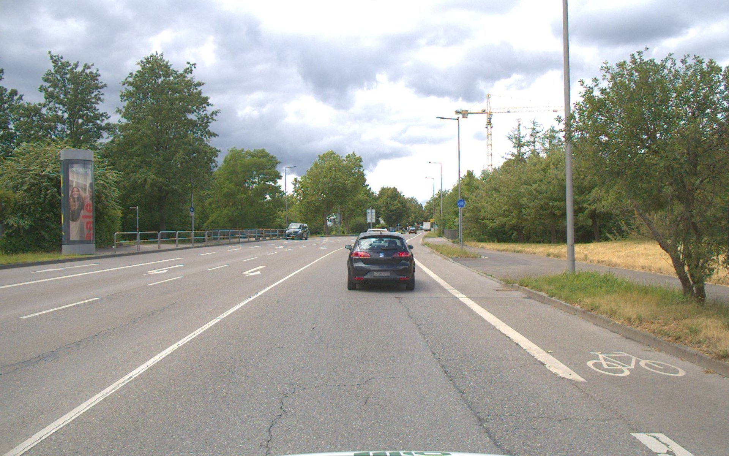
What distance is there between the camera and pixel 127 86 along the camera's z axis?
49853 mm

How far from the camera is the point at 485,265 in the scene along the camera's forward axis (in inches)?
1016

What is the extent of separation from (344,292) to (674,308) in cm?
776

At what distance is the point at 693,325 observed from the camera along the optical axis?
26.0ft

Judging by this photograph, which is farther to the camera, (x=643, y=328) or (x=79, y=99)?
(x=79, y=99)

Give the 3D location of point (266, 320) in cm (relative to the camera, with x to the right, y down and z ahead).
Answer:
(-174, 154, 1029)

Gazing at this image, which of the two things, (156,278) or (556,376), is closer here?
(556,376)

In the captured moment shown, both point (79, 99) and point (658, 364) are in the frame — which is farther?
point (79, 99)

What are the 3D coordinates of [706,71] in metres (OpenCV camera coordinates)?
(4.40, -1.91, 8.03)

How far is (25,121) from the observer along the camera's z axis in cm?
5187

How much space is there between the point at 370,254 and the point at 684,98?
809cm

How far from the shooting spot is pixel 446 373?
262 inches

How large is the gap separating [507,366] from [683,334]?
2599mm

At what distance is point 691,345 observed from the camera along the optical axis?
7620 mm

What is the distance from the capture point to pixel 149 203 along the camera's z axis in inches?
2232

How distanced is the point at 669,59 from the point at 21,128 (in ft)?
178

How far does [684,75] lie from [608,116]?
1.32 metres

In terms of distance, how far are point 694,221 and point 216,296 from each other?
9.96m

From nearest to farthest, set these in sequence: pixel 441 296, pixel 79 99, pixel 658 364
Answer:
pixel 658 364
pixel 441 296
pixel 79 99

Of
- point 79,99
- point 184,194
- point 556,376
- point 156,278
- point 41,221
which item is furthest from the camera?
point 79,99

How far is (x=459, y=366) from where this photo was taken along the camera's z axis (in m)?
6.94

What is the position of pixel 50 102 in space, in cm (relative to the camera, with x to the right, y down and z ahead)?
(-2715, -981, 5205)

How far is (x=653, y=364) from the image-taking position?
7083mm
